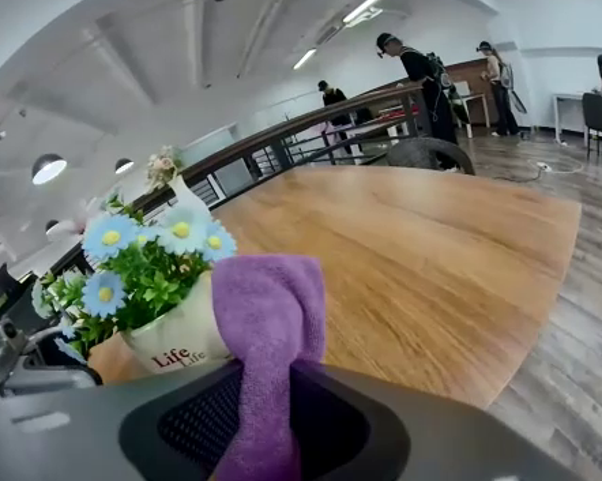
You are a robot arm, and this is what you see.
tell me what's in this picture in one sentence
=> a gripper holds a purple cloth by a wooden table with a pot of blue and white flowers on it, while people wearing caps and backpacks stand in the room behind.
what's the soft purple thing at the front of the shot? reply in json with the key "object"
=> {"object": "cloth"}
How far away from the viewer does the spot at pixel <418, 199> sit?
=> The depth is 33.1 cm.
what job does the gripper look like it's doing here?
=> It seems to be wiping down a wooden table with a cloth.
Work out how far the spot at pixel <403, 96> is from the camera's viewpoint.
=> Somewhere near 129.6 cm.
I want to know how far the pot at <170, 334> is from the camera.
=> 15.3 cm.
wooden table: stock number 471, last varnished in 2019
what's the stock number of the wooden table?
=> stock number 471
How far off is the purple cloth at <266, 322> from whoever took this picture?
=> Depth: 10.4 cm.
